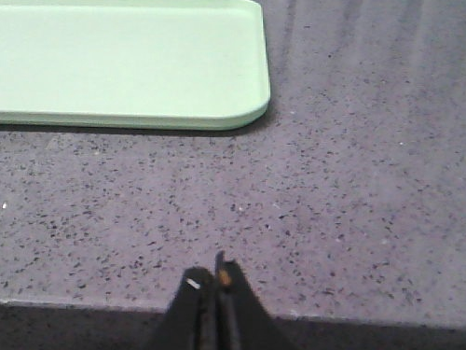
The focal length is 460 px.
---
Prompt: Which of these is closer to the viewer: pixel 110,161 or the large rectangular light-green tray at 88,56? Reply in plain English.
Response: Comparing pixel 110,161 with the large rectangular light-green tray at 88,56, the nearer to the camera is pixel 110,161.

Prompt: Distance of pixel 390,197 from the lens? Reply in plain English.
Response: In camera coordinates, pixel 390,197 has a depth of 0.232 metres.

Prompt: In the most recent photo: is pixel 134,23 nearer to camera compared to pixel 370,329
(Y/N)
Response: N

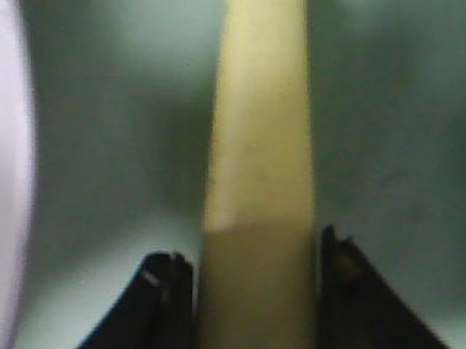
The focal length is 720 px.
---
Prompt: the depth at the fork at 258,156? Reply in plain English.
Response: The range from the camera to the fork at 258,156 is 0.113 metres.

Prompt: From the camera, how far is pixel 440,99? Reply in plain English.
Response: Pixel 440,99 appears at a camera distance of 0.129 metres.

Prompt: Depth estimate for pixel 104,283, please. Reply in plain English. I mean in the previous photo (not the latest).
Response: The range from the camera to pixel 104,283 is 0.181 metres.

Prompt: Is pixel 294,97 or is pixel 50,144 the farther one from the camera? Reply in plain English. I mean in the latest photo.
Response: Between pixel 50,144 and pixel 294,97, the one that lies farther from the camera is pixel 50,144.

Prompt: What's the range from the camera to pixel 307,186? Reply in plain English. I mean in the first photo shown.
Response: Relative to the camera, pixel 307,186 sits at a depth of 0.238 metres.

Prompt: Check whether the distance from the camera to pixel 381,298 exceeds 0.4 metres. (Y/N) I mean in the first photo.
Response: N

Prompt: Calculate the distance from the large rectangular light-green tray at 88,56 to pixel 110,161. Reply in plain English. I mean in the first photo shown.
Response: From the large rectangular light-green tray at 88,56 to pixel 110,161 it is 0.156 metres.

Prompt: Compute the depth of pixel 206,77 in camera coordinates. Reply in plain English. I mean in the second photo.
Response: The distance between the lens and pixel 206,77 is 0.127 metres.

